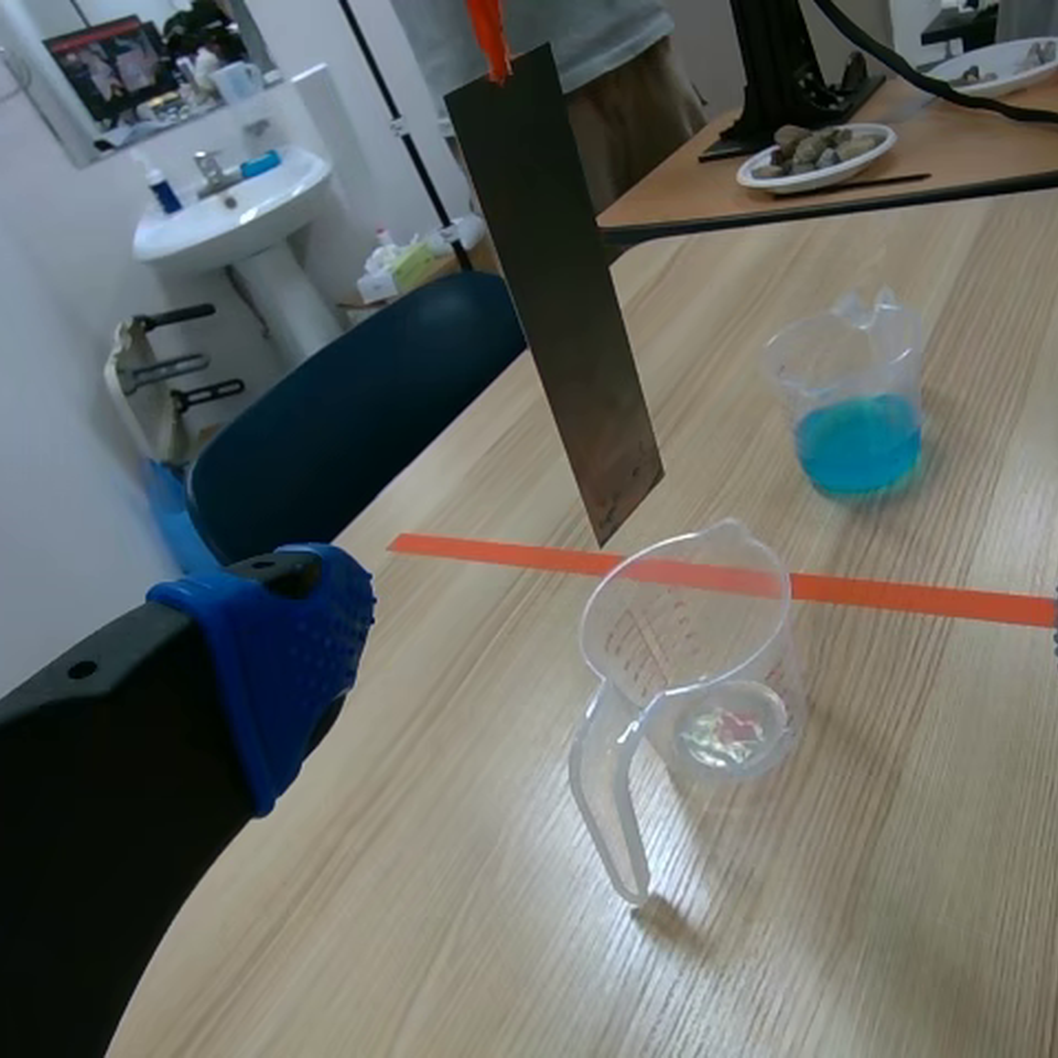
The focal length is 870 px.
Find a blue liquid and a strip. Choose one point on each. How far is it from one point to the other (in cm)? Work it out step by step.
Blue liquid: at (856, 446), depth ≈ 50.5 cm
Strip: at (999, 607), depth ≈ 42.7 cm
Offset in the image plane ≈ 10.3 cm
Depth offset = 50.5 - 42.7 = 7.8 cm
Straight-line distance = √(offset in the image plane² + depth offset²) = √(10.3² + 7.8²) = 12.9 cm
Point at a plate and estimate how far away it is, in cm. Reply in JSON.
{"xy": [823, 177], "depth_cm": 92.3}
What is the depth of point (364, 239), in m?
2.454
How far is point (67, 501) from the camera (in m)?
1.621
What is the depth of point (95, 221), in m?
2.284
